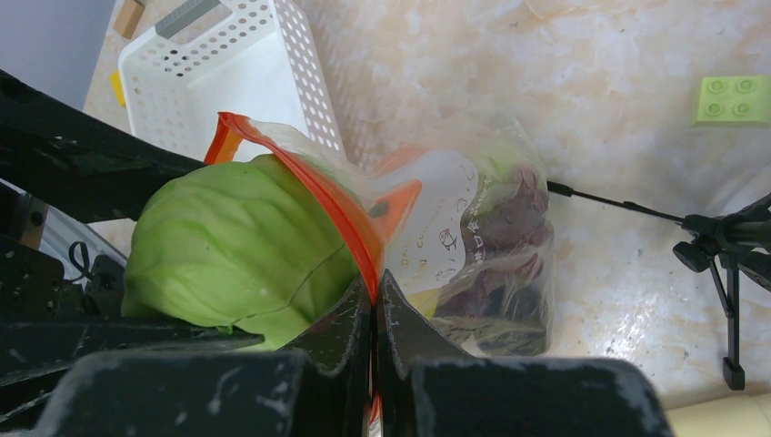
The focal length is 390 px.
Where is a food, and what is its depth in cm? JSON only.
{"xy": [242, 264], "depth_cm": 11.5}
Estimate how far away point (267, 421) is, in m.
0.030
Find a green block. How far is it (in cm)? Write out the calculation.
Location: (735, 97)
Edge pixels: (731, 76), (731, 126)
Size in the image = 126 − 76 = 50 px
True size ≈ 3.5 cm
Distance = focal length × true size / size in the image = 390 × 3.5 / 50 = 27.3 cm
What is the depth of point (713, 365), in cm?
29.4
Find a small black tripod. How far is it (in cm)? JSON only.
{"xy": [732, 234], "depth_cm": 23.2}
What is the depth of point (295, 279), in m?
0.124
